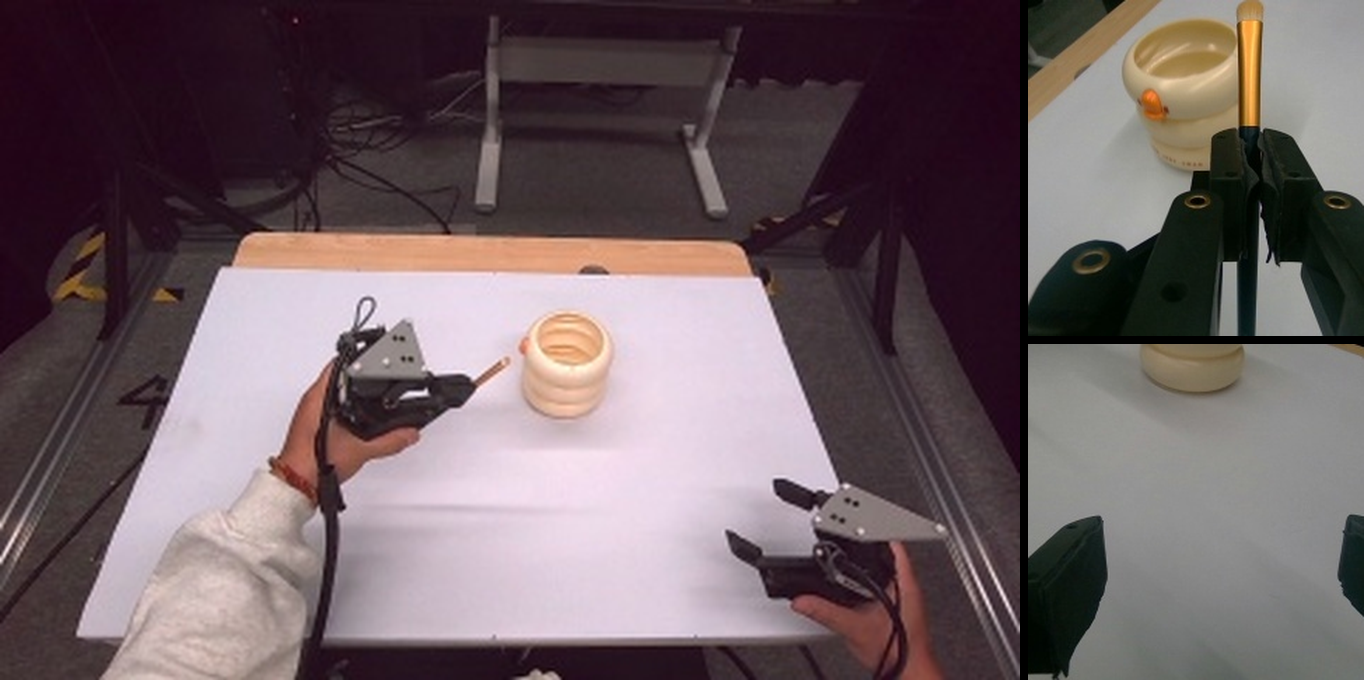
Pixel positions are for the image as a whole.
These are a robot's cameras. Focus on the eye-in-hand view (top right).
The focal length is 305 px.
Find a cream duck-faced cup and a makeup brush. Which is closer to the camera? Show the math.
Cream duck-faced cup: at (1185, 90), depth: about 20.5 cm
Makeup brush: at (1250, 69), depth: about 10.9 cm
Compare the depths: 10.9 < 20.5
Answer: makeup brush
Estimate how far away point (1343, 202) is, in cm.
7.7
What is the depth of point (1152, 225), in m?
0.25
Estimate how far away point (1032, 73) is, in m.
1.49
